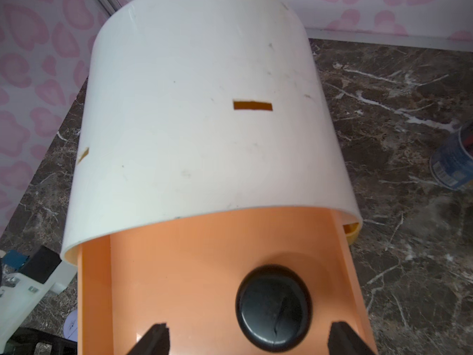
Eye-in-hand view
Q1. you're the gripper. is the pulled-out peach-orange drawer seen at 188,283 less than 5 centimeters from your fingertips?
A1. Nope

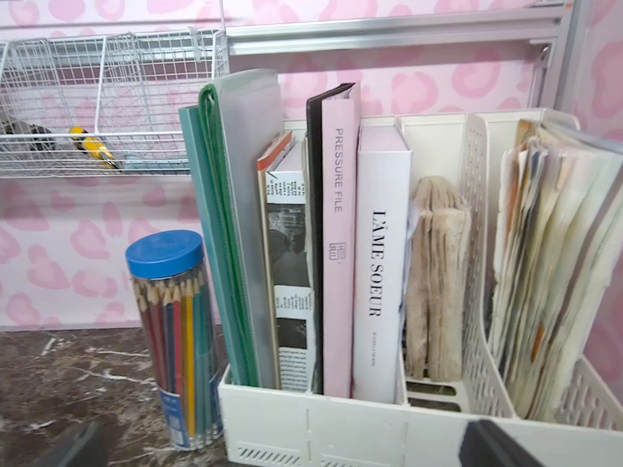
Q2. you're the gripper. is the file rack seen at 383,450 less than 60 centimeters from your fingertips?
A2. Yep

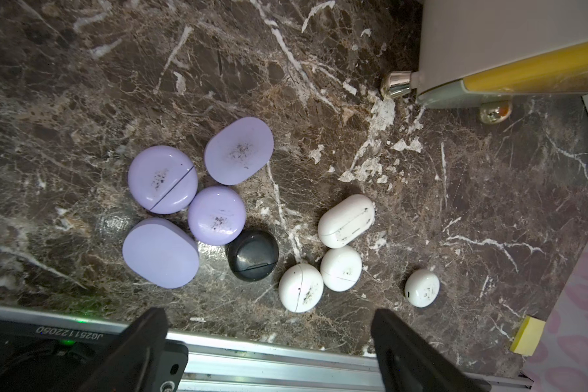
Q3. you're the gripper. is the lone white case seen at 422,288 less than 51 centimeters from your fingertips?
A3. Yep

